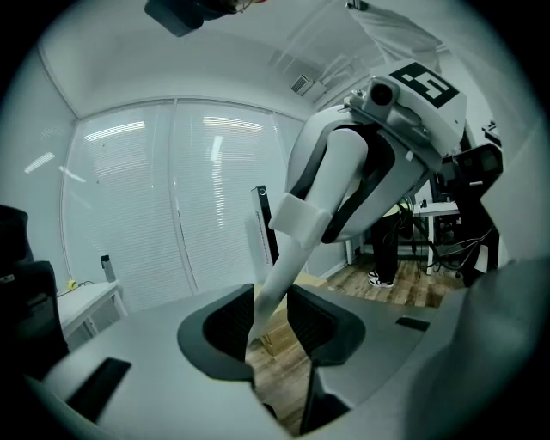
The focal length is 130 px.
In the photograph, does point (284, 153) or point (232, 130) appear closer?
point (232, 130)

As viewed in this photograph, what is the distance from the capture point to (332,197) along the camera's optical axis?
86 mm

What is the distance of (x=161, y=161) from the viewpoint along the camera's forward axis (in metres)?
0.812

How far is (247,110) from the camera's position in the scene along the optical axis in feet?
4.094

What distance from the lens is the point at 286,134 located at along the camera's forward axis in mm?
1518

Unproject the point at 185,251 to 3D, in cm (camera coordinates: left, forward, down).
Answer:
(67.7, 88.0, 23.9)

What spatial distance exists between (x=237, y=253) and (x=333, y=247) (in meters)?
1.393

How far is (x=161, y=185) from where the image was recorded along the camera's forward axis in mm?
815

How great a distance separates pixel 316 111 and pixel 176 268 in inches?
124.05

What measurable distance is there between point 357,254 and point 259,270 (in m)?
1.927

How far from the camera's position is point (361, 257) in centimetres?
197.4

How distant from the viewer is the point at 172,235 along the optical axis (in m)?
0.839

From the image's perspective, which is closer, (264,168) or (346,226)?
(346,226)

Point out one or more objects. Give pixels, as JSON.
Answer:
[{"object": "window blinds", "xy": [172, 198]}]

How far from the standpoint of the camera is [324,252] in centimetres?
168.1

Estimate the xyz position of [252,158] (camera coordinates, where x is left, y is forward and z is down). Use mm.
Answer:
(207, 1239, -637)

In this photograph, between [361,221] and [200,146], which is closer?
[361,221]

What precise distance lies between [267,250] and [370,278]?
1401 mm
